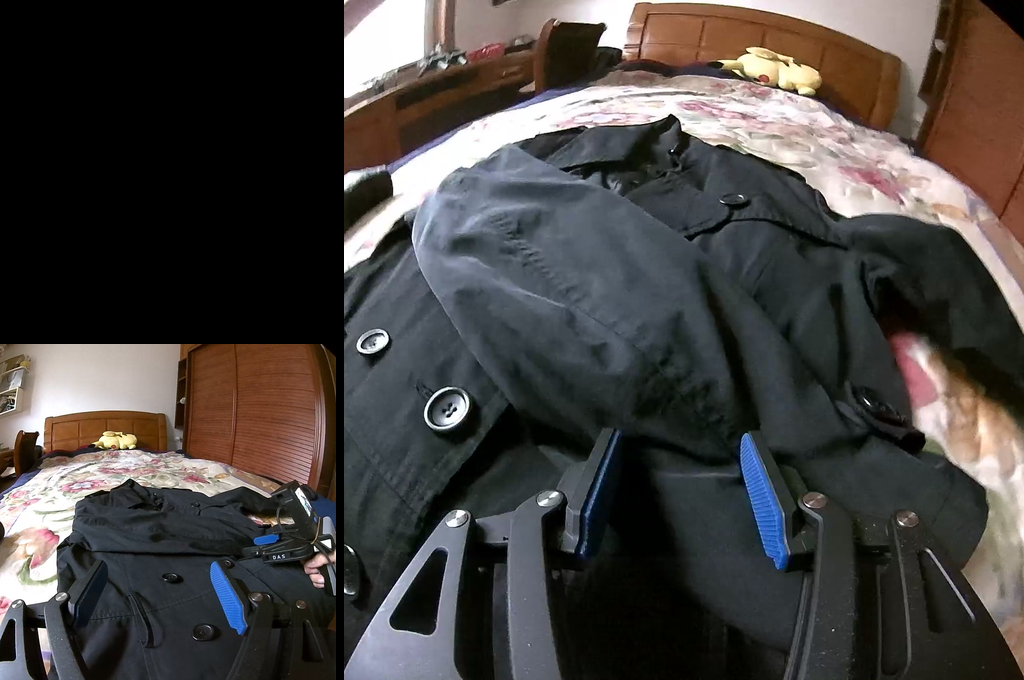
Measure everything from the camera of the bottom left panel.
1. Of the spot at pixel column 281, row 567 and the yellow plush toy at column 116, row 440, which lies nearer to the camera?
The spot at pixel column 281, row 567.
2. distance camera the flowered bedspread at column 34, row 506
16.7 in.
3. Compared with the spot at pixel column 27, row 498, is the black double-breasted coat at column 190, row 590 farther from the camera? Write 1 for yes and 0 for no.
0
